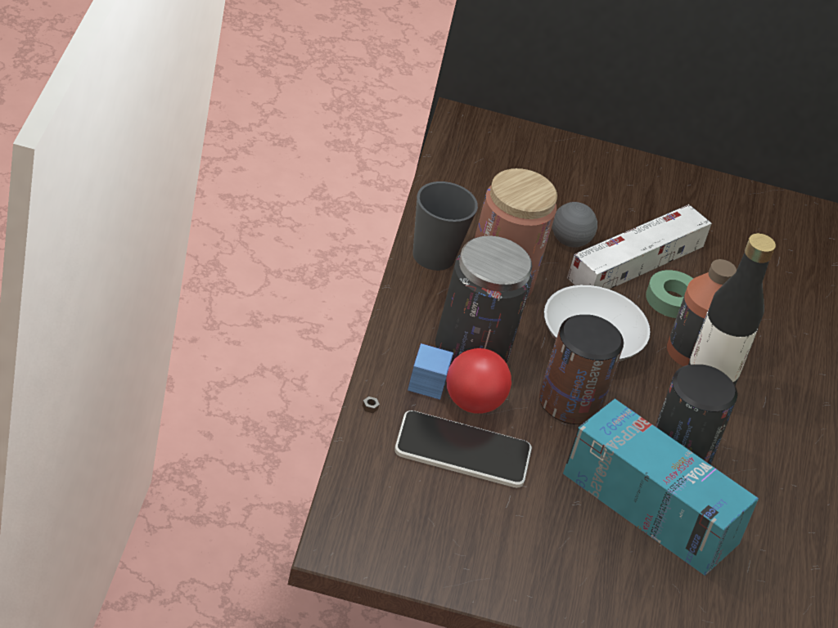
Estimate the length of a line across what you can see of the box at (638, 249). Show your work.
Physical size ≈ 5.6 cm
Edge pixels: (630, 230), (648, 271)
Size in the image = √((648 - 630)² + (271 - 230)²) = 45 px
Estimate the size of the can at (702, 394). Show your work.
Physical size ≈ 9.3 cm
Edge pixels: (682, 445), (713, 367)
Size in the image = √((713 - 682)² + (445 - 367)²) = 84 px
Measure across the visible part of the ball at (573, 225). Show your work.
Physical size ≈ 5.4 cm
Edge pixels: (568, 245), (581, 203)
Size in the image = √((581 - 568)² + (245 - 203)²) = 44 px
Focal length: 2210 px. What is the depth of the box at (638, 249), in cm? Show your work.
Depth = focal length · physical size / size in the image = 2210 · 5.6 / 45 = 275.0 cm
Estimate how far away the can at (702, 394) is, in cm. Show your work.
Depth = focal length · physical size / size in the image = 2210 · 9.3 / 84 = 244.7 cm
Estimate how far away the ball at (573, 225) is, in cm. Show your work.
Depth = focal length · physical size / size in the image = 2210 · 5.4 / 44 = 271.2 cm
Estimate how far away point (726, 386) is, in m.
2.438
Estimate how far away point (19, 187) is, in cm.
200.1
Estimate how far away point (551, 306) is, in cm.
261.9
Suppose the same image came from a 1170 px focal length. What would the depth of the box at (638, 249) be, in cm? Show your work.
Depth = focal length · physical size / size in the image = 1170 · 5.6 / 45 = 145.6 cm
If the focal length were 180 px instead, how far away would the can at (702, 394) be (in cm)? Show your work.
Depth = focal length · physical size / size in the image = 180 · 9.3 / 84 = 19.9 cm
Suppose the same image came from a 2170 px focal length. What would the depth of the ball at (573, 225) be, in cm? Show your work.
Depth = focal length · physical size / size in the image = 2170 · 5.4 / 44 = 266.3 cm
